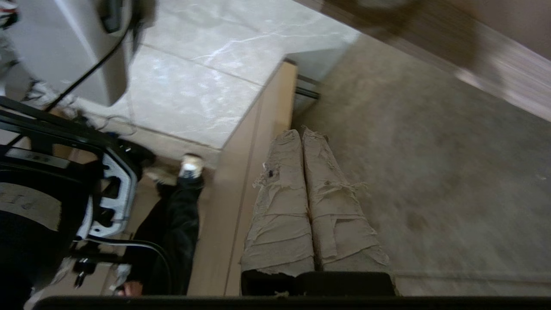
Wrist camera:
[request] What's the depth to the spot at pixel (83,39)?
[reply] Roughly 438 mm.
[request] Depth of the spot at pixel (102,44) from the viewer?
[reply] Close to 467 mm.
[request] Along the viewing direction, how far away is the spot at pixel (65,21)?
[reply] The depth is 408 mm.
